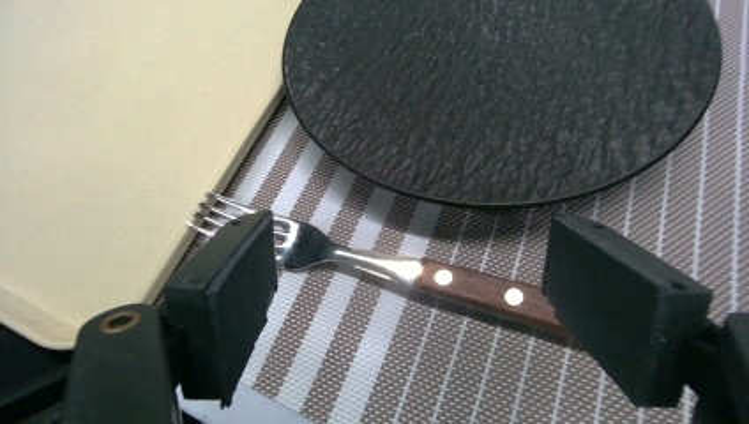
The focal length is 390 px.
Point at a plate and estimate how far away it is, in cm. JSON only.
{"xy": [484, 101], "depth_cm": 18.9}
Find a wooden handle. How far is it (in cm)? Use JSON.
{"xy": [511, 299], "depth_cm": 14.5}
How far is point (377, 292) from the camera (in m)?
0.166
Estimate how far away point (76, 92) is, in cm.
24.8
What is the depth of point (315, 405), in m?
0.149
